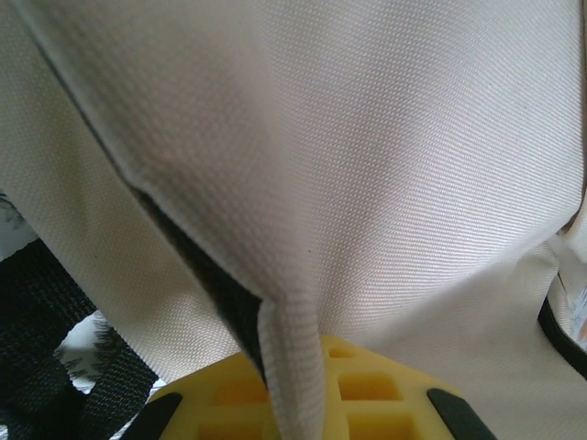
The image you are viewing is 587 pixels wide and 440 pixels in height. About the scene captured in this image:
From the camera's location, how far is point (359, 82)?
0.10m

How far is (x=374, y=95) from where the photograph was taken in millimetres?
105

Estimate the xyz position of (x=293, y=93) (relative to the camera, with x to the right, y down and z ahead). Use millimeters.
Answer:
(-1, -35, 99)

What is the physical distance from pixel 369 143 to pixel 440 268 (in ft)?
0.18

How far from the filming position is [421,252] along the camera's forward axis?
0.412 ft

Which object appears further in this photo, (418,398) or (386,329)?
(386,329)

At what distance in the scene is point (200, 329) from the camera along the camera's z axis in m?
0.10

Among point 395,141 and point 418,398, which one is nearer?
point 418,398

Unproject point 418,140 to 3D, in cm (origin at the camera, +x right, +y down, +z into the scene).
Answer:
(3.9, -2.5, 11.3)

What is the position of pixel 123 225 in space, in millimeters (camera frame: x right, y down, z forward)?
(-45, 1, 91)

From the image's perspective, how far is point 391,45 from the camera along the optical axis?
102 millimetres

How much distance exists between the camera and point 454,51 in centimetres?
10.9

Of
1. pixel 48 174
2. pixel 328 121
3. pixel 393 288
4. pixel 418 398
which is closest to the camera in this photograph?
pixel 418 398

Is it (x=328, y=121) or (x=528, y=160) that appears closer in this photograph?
(x=328, y=121)

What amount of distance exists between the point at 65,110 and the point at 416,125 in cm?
9.5

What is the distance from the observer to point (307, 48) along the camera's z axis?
0.318 ft

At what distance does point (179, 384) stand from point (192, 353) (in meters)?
0.04

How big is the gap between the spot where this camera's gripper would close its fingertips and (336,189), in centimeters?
4.8

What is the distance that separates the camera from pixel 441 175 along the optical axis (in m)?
0.12

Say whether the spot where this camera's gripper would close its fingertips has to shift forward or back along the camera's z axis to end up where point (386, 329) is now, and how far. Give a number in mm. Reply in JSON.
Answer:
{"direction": "forward", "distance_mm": 38}

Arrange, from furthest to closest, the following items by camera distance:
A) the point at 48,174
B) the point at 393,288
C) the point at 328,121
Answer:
the point at 393,288
the point at 328,121
the point at 48,174

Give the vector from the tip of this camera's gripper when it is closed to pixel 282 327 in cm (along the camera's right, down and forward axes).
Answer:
(-0.4, -1.8, -3.8)

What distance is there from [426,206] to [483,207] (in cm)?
2.7

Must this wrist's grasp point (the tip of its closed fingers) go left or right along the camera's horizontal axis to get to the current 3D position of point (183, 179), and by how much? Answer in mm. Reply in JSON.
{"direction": "left", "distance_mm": 19}

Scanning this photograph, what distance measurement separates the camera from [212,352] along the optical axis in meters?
0.10

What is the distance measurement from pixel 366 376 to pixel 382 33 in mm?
90
